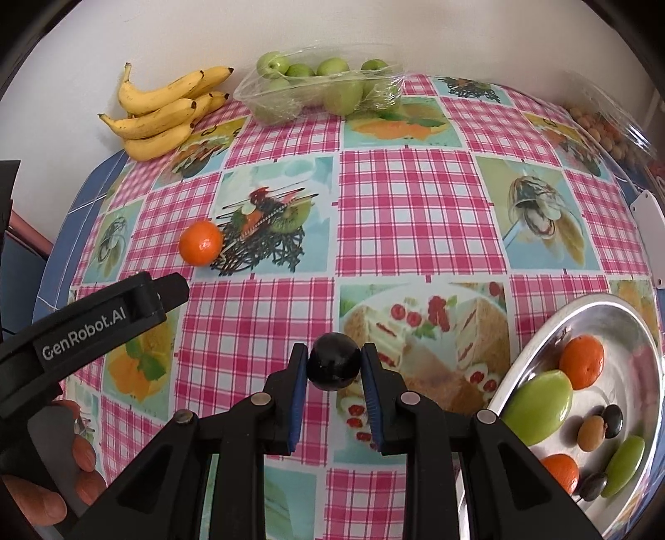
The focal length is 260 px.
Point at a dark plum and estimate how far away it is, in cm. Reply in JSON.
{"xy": [333, 362], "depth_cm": 10.6}
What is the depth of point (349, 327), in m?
0.156
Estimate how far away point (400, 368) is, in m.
0.142
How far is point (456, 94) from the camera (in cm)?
23.1
